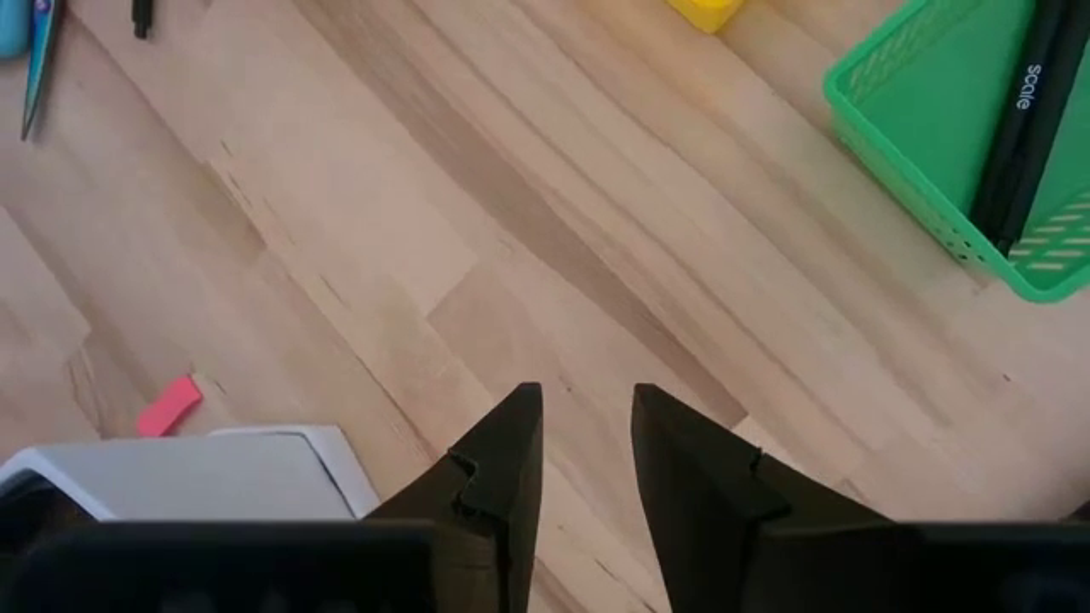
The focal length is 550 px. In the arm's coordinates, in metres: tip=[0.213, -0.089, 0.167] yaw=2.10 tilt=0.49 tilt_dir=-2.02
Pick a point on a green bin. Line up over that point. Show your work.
Green bin: pixel (917, 85)
Spot straight below the gripper: (659, 358)
Offset right in the picture ≈ 0.115 m
Offset up in the picture ≈ 0.124 m
Picture right, in the arm's axes = (cos(yaw), sin(yaw)) = (cos(2.10), sin(2.10)) = (-0.505, 0.863)
Picture up, in the arm's axes = (-sin(yaw), cos(yaw)) = (-0.863, -0.505)
Move = offset right · picture right + offset up · picture up = 0.115 · (-0.505, 0.863) + 0.124 · (-0.863, -0.505) = (-0.165, 0.037) m
New position = tip + move = (0.213, -0.089) + (-0.165, 0.037) = (0.048, -0.052) m
Length of the move = √((-0.165)² + 0.037²) = 0.169 m
Lined up before the move (within 0.02 m)? 0.169 ≥ 0.02, so no
